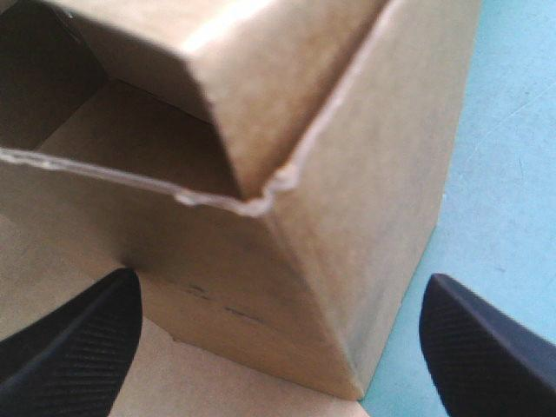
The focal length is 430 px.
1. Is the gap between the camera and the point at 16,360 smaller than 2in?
nope
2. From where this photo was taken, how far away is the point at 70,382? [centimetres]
Its depth is about 8.5cm.
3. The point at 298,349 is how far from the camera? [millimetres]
About 129mm.
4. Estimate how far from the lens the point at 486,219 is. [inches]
That's 9.2in.
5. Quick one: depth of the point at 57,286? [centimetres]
Maybe 25.9cm.
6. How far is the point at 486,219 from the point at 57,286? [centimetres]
Estimated: 25.0cm.
